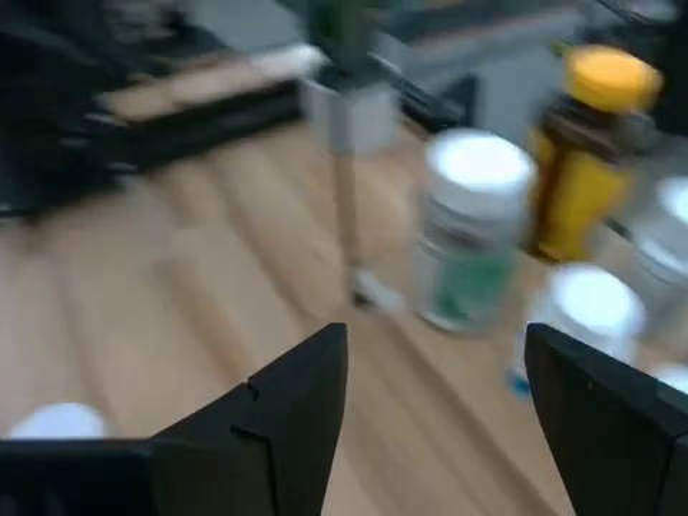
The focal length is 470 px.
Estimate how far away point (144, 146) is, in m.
0.47
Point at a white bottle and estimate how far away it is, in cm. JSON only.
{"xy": [588, 306], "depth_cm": 21.9}
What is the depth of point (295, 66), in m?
0.62
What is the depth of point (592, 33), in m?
2.75
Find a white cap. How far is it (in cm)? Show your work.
Position in the image: (482, 169)
Endpoints: (432, 172), (533, 172)
Size in the image = 533 - 432 = 101 px
Real size ~ 5.2 cm
Depth = focal length * real size / size in the image = 470 * 5.2 / 101 = 24.2 cm
